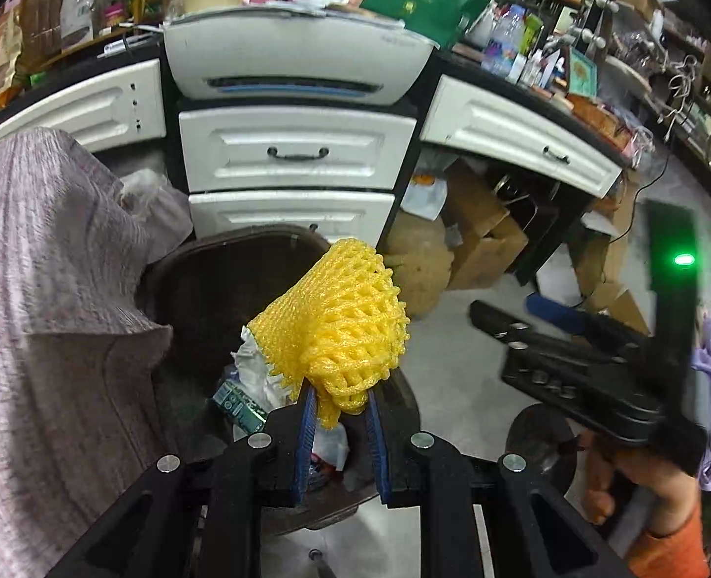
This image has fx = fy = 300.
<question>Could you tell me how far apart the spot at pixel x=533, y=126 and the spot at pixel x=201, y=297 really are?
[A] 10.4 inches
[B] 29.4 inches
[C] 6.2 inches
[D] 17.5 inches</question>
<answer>B</answer>
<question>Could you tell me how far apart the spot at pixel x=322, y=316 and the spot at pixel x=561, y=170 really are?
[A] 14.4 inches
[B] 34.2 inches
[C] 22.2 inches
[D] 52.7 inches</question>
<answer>B</answer>
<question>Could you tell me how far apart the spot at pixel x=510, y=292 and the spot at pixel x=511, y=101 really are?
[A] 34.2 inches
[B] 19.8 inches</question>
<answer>A</answer>
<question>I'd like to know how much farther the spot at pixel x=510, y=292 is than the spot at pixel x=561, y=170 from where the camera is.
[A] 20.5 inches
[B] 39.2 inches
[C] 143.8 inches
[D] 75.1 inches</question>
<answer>A</answer>
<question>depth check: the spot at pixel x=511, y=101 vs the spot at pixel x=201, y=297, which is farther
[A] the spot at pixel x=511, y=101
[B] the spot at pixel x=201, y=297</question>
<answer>A</answer>
